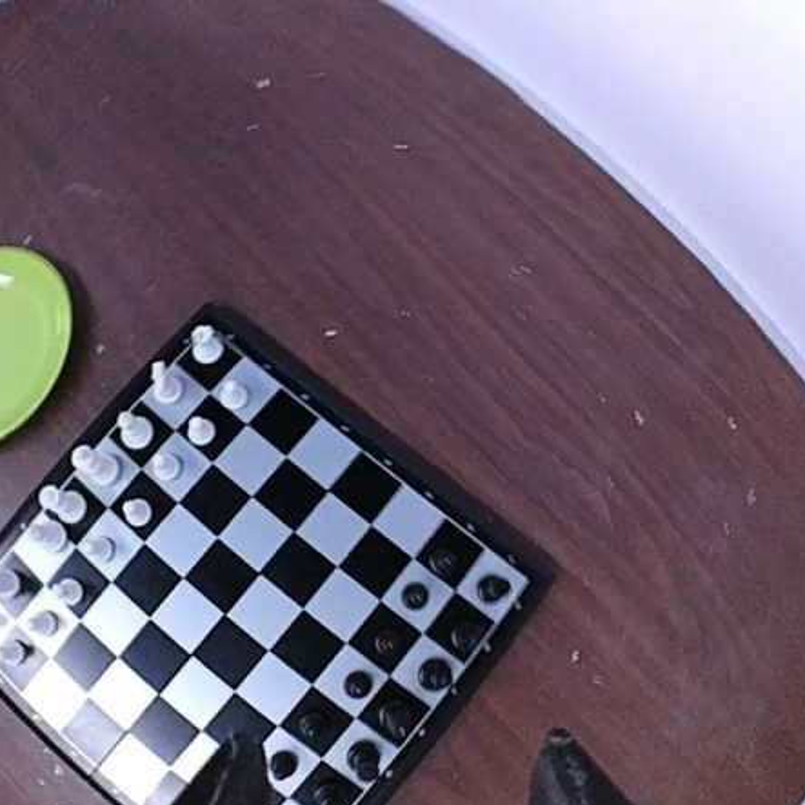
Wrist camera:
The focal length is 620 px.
What's the approach-axis offset to the pawn at (137, 431) from the fingertips? Use a full sentence. -> The remaining forward travel before the fingers are even with the pawn at (137, 431) is 259 mm.
How far to the left or right of where the gripper is pointing is the pawn at (137, 431)? Use a full sentence. -> The arm's lateral step to align the jaws with the pawn at (137, 431) is 153 mm left.
Would the gripper still be short of the board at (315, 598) after advancing 520 mm in the direction it points? -> no
